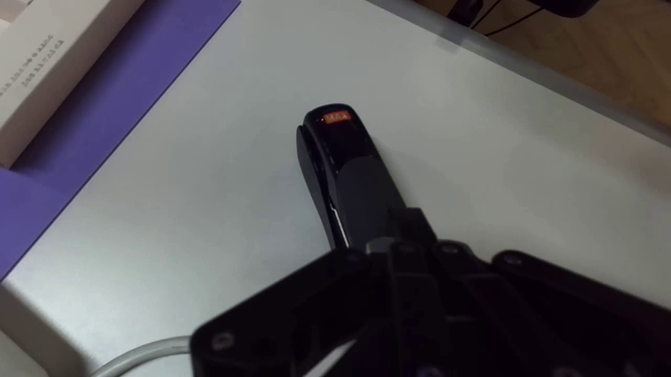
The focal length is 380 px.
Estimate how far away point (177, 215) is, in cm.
22.7
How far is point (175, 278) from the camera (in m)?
0.21
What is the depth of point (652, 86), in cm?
144.1
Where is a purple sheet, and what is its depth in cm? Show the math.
Location: (171, 28)
Edge pixels: (69, 96), (121, 141)
Size in the image = sqrt((121 - 69)^2 + (141 - 96)^2) = 69 px
Physical size ≈ 4.4 cm
Distance from the camera = focal length * physical size / size in the image = 380 * 4.4 / 69 = 24.2 cm
